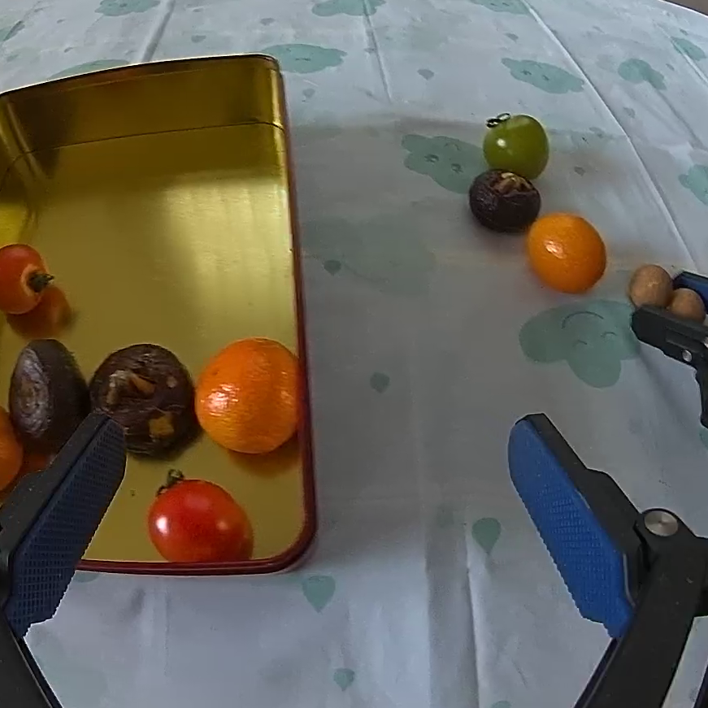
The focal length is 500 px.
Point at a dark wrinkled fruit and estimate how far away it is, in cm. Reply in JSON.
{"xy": [503, 198], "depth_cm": 22.3}
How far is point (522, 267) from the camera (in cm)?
22.2
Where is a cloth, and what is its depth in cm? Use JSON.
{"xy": [426, 645], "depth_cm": 13.3}
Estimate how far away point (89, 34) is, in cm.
35.5
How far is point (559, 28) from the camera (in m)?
0.38
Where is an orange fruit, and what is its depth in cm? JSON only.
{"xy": [245, 393], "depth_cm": 15.2}
